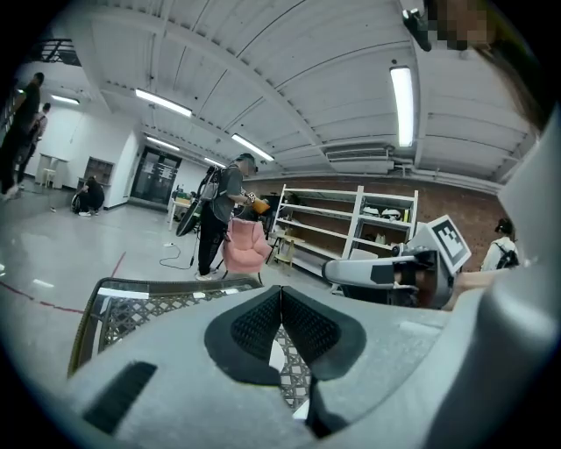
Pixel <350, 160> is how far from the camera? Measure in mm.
It's roughly 2588 mm from the lens.
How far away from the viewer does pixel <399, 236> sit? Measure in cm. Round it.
Close to 215 cm.
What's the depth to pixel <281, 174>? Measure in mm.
The camera is 4896 mm from pixel <281, 174>.
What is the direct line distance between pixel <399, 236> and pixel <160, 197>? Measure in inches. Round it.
Roughly 312 in in a straight line.
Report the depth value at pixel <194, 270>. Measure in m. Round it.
The depth is 1.69 m.
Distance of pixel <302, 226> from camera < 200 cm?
No
